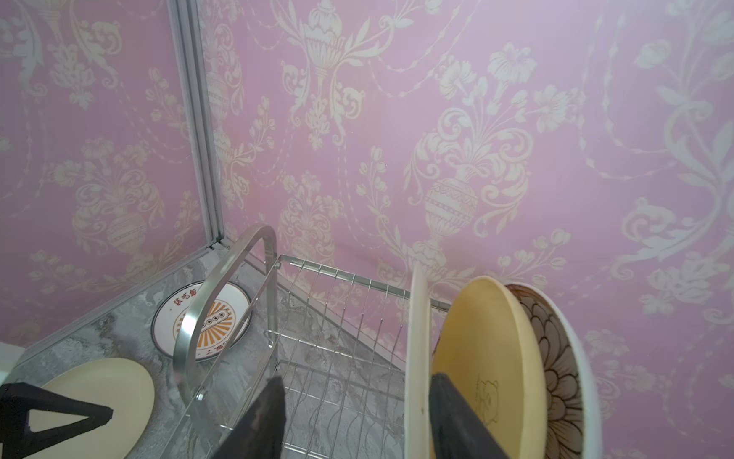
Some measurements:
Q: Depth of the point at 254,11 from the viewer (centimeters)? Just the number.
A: 49
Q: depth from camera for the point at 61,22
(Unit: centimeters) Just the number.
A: 42
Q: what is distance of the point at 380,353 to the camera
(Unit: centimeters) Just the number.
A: 68
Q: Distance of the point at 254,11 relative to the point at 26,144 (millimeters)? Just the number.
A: 426
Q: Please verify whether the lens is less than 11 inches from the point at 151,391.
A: No
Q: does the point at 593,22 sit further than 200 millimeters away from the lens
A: Yes
